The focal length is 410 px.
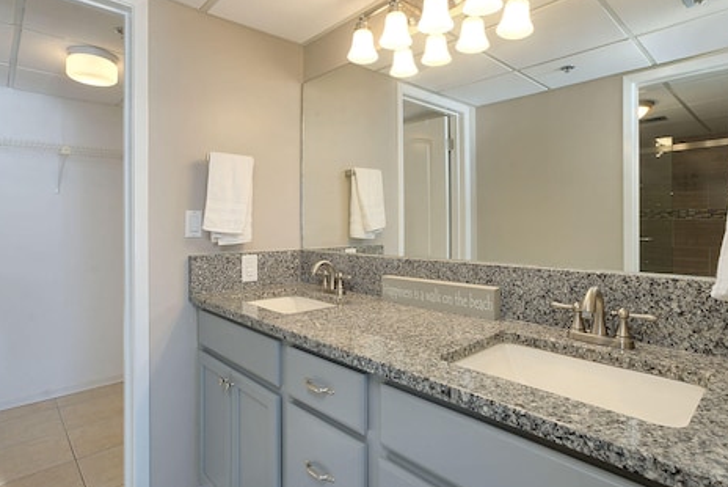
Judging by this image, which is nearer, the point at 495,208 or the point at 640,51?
the point at 640,51

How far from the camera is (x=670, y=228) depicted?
105 cm

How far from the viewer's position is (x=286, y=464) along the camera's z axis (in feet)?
4.19

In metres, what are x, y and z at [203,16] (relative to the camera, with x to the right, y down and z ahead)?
(-0.70, -1.00, 1.73)

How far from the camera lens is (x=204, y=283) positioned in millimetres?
1784

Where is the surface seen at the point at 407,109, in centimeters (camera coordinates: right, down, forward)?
(19, -60, 175)

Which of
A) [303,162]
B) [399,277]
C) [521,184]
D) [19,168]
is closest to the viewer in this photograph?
[521,184]

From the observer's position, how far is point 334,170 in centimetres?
205

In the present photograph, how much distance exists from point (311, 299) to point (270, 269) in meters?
0.32

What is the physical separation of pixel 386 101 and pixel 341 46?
355 mm

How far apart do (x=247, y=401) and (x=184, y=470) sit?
2.09 feet

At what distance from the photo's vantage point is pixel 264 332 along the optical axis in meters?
1.33

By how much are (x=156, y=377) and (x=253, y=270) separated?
0.57 metres

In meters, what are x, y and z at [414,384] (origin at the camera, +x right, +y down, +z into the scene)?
(0.11, 0.29, 0.85)

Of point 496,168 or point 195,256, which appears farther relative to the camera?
point 195,256

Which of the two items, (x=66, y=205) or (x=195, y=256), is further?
(x=66, y=205)

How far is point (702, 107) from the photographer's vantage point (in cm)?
99

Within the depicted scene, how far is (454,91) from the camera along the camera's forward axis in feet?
5.16

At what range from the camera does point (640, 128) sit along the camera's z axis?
1107 millimetres

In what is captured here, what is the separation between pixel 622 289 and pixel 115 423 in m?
2.77

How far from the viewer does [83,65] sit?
2006 millimetres

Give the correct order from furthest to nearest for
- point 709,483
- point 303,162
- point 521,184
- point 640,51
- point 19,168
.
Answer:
1. point 19,168
2. point 303,162
3. point 521,184
4. point 640,51
5. point 709,483

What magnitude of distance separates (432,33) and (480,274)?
89cm
